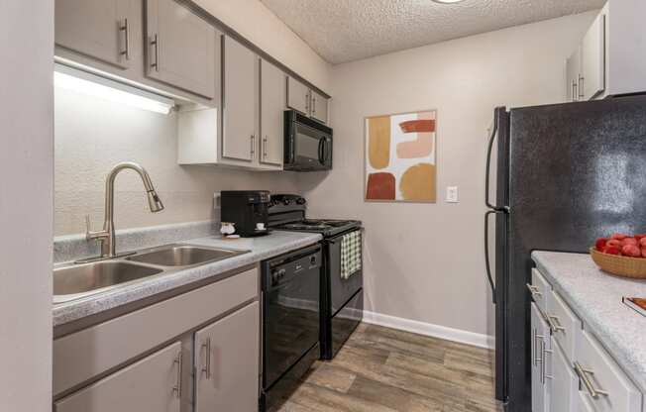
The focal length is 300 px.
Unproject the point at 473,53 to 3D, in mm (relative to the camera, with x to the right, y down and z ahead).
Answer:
(1199, -1215, 2402)

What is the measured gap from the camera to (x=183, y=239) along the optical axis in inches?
72.0

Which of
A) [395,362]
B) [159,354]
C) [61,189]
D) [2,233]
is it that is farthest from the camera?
[395,362]

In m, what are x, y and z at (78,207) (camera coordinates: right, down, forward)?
(-1.09, 0.01, 1.35)

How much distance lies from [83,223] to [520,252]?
2.06m

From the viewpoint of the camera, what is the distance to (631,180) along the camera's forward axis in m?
1.30

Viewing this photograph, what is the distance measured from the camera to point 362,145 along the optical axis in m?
2.82

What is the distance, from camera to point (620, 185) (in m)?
1.31

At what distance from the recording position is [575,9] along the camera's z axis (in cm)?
206

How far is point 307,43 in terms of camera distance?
2.56m

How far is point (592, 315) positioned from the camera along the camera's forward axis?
30.4 inches

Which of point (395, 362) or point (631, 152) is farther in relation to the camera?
point (395, 362)

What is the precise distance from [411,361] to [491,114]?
1.97 metres

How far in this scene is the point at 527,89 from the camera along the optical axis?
88.2 inches

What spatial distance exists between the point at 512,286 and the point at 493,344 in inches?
28.4

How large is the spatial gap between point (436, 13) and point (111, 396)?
268cm

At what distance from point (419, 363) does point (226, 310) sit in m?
1.54

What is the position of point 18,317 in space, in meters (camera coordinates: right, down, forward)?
(-0.57, 0.21, 0.56)

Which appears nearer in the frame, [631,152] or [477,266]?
[631,152]

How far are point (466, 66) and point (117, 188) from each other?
2585 mm

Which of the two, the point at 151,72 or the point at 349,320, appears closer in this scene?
the point at 151,72

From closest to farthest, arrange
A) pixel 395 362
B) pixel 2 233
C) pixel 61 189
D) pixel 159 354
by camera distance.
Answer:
pixel 2 233, pixel 159 354, pixel 61 189, pixel 395 362

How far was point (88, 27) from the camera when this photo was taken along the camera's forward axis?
1.08 metres
